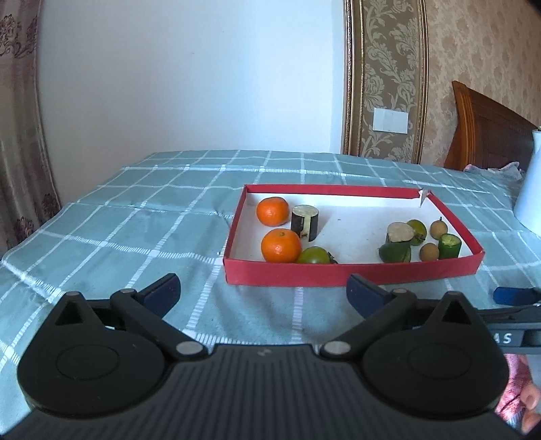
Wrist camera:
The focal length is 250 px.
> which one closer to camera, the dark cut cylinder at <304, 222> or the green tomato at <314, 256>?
the green tomato
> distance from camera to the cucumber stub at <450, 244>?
244 mm
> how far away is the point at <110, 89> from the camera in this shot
729 mm
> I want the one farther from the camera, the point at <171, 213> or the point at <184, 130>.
the point at <184, 130>
